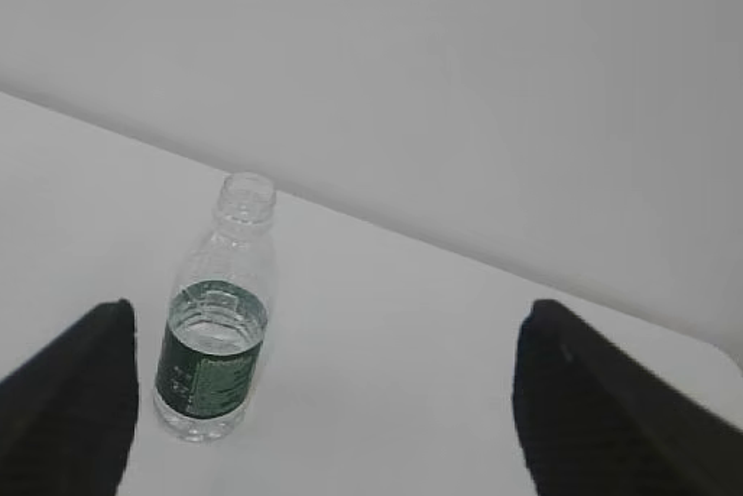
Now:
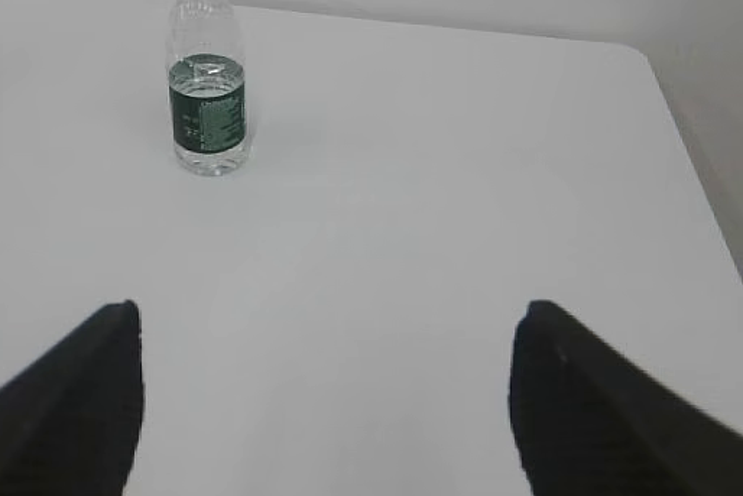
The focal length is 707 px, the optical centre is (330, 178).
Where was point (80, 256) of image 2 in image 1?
out of view
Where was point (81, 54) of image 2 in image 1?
[85, 221]
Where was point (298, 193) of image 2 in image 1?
out of view
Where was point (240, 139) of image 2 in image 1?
[239, 403]
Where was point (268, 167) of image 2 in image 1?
[265, 443]
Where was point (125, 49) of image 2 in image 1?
[137, 226]
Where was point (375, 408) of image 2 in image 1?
out of view
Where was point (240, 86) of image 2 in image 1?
[258, 343]
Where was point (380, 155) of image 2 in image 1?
[412, 458]
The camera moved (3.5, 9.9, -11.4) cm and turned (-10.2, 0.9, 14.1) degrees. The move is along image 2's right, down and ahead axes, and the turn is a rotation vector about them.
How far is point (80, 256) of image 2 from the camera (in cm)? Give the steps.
Match in image 1: out of view, so can't triangulate
Depth ≈ 49.0 cm
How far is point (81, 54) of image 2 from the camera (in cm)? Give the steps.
Match in image 1: (85, 221)
Lens distortion: small
Without the rotation = (85, 221) rotated by (10.2, -0.9, -14.1) degrees = (76, 156)
Shift in y = 156 - 54 = 102 px
Pixels from centre = 156 - 178 = -22 px
Depth = (focal length · move down - pixels from centre · move ahead) / shift = (707 · 9.9 - (-22) · (-11.4)) / 102 = (6999.3 - 250.8) / 102 = 6748.5 / 102 = 66.2 cm
